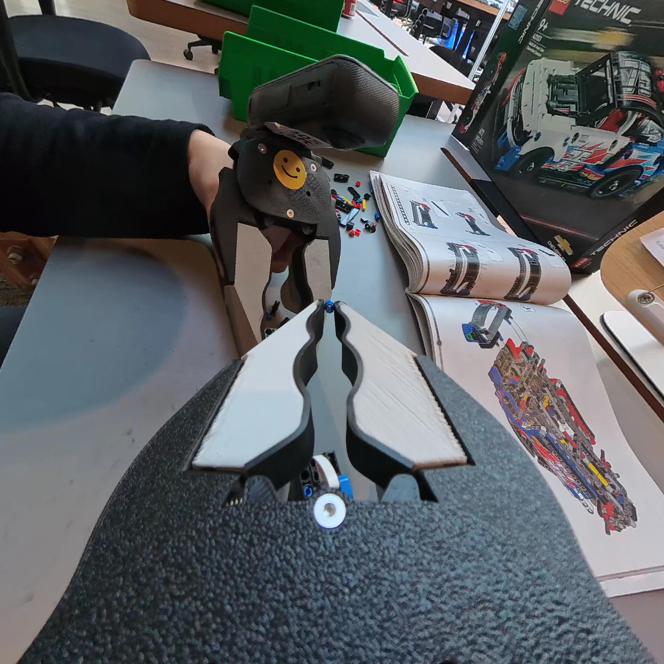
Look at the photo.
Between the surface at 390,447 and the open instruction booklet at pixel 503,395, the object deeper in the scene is the open instruction booklet at pixel 503,395.
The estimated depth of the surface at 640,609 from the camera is 19.3 cm.
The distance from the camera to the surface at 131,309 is 23.2 cm.
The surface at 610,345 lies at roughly 35.3 cm from the camera.
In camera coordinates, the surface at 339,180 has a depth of 42.0 cm.
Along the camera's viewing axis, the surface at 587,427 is 26.6 cm out.
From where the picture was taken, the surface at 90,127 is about 22.1 cm away.
